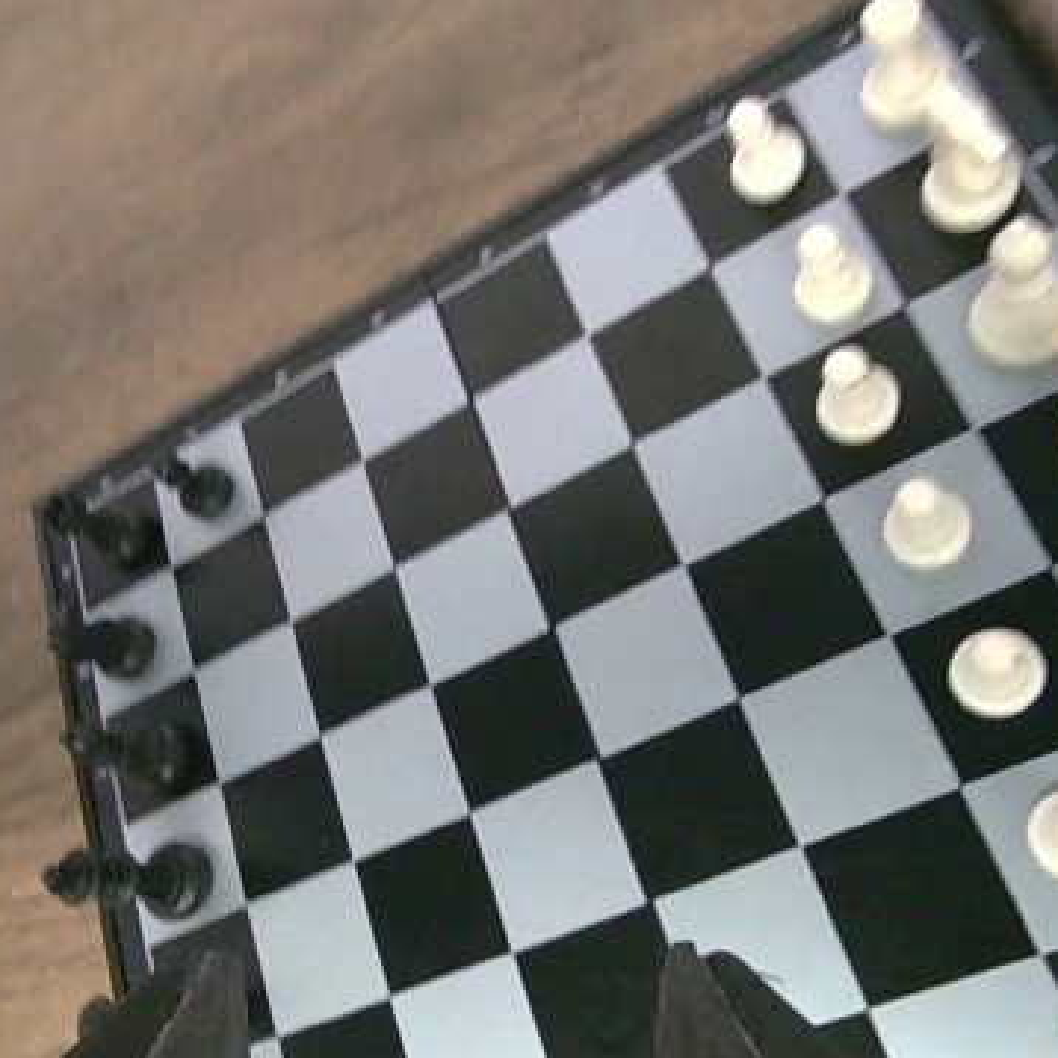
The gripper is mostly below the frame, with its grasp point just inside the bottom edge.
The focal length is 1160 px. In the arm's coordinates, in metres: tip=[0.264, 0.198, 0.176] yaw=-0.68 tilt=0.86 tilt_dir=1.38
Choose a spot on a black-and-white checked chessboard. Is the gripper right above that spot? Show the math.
Black-and-white checked chessboard: at (551, 657)
Going straight down, the gripper lands at: (814, 992)
Gap right in the image: about -0.050 m
Gap up in the image: about 0.070 m
Image right, in the arm's axes = (cos(yaw), sin(yaw)) = (cos(-0.68), sin(-0.68)) = (0.778, -0.629)
Image up, in the arm's axes = (-sin(yaw), cos(yaw)) = (0.629, 0.778)
Move = gap right * image right + gap up * image up = -0.050 * (0.778, -0.629) + 0.070 * (0.629, 0.778) = (0.005, 0.086) m
Goal = tip + move = (0.264, 0.198) + (0.005, 0.086) = (0.269, 0.284) m
Length of the move = sqrt(0.005^2 + 0.086^2) = 0.086 m
Lined up (within 0.02 m)? 0.086 >= 0.02, so no
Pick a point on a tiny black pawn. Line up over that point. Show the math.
Tiny black pawn: at (205, 486)
Going straight down, the gripper lands at: (814, 992)
Gap right in the image: about -0.143 m
Gap up in the image: about 0.125 m
Image right, in the arm's axes = (cos(yaw), sin(yaw)) = (cos(-0.68), sin(-0.68)) = (0.778, -0.629)
Image up, in the arm's axes = (-sin(yaw), cos(yaw)) = (0.629, 0.778)
Move = gap right * image right + gap up * image up = -0.143 * (0.778, -0.629) + 0.125 * (0.629, 0.778) = (-0.033, 0.187) m
Goal = tip + move = (0.264, 0.198) + (-0.033, 0.187) = (0.231, 0.385) m
Length of the move = sqrt((-0.033)^2 + 0.187^2) = 0.190 m
Lined up before the move (within 0.02 m)? 0.190 >= 0.02, so no
